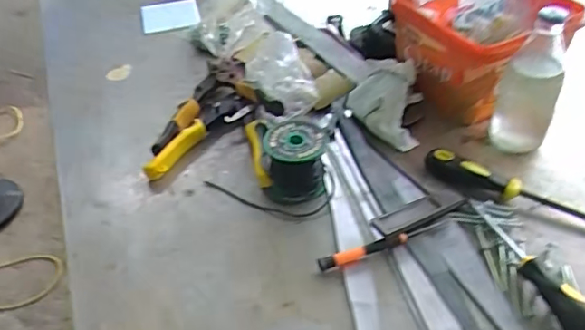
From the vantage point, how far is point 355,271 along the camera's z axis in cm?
53.3

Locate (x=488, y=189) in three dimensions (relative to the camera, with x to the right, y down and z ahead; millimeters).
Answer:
(220, 27, 595)

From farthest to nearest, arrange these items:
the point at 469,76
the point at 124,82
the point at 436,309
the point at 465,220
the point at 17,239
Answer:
the point at 17,239 → the point at 124,82 → the point at 469,76 → the point at 465,220 → the point at 436,309

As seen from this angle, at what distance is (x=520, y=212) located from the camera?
0.574 metres

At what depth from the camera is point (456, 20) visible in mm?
705

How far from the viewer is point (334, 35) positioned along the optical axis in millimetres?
893

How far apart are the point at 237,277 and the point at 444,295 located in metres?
0.204

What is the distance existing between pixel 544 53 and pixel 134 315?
1.665ft

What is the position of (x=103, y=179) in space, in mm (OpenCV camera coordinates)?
(-241, 19, 678)

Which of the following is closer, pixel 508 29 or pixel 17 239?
pixel 508 29

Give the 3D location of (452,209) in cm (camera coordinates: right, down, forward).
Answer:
(17.4, 4.9, 57.8)

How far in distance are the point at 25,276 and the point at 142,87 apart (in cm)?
89.7

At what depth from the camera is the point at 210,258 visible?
56.0 centimetres

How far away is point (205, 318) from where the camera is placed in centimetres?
50.9

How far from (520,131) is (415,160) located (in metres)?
0.132

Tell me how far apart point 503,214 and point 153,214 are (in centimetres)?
38.9

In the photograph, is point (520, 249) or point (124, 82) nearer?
point (520, 249)

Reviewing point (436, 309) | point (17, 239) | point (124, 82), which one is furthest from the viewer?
point (17, 239)

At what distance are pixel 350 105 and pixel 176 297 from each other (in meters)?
0.340

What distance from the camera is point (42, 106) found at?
2.038 metres

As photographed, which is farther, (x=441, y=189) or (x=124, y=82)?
(x=124, y=82)

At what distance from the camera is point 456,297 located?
503 millimetres

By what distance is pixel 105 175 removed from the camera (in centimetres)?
68.6
